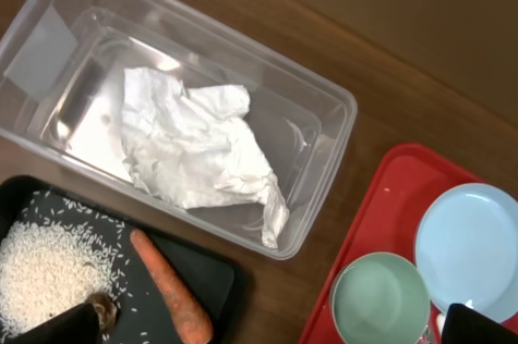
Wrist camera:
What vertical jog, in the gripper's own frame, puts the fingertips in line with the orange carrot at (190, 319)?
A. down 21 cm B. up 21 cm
A
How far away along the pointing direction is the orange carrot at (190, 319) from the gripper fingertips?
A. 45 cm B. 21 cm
B
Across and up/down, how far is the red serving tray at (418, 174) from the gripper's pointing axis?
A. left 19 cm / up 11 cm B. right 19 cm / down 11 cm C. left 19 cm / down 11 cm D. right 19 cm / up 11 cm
B
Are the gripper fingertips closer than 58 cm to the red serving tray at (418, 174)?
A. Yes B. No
A
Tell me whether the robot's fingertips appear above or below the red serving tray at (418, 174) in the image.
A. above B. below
B
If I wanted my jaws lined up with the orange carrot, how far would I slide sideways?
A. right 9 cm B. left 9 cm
B
